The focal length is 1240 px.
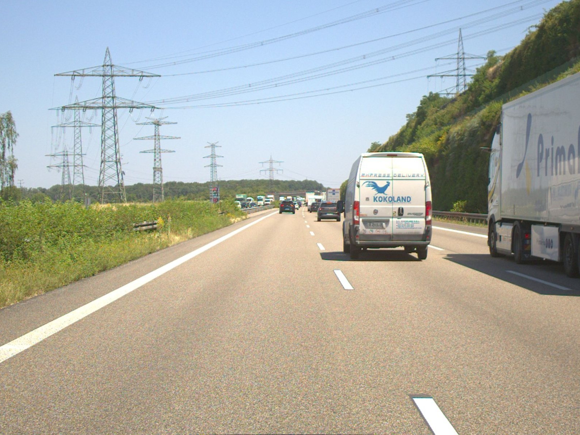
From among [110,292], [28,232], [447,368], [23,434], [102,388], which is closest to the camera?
[23,434]

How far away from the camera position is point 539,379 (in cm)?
1066

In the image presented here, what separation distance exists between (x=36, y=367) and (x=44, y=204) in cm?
1841

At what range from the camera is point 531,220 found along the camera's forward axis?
3234 centimetres

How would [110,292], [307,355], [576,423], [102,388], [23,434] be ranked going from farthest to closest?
[110,292], [307,355], [102,388], [576,423], [23,434]

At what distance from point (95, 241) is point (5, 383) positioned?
2014 cm

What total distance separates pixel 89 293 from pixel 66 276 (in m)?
2.06

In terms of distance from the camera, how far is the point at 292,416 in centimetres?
887

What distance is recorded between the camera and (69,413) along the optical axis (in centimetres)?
883

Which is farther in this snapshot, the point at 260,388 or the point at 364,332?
the point at 364,332

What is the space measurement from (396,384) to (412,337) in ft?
11.8

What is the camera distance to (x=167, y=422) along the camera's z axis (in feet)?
28.2

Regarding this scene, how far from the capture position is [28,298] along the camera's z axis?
18.7 metres

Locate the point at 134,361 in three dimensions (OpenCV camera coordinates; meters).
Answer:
(-1.48, 1.36, 11.79)

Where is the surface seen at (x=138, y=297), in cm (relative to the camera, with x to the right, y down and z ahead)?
(-237, 124, 1939)

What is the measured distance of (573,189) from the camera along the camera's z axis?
2535cm

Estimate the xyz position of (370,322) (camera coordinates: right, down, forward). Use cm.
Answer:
(102, 131, 1572)

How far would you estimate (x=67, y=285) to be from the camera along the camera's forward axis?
70.5ft

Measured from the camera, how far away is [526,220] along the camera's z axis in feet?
107

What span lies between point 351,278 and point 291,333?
32.3 ft

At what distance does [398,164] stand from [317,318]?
14.6 m

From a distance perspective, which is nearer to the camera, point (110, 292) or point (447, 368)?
point (447, 368)

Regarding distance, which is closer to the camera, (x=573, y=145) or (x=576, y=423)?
(x=576, y=423)
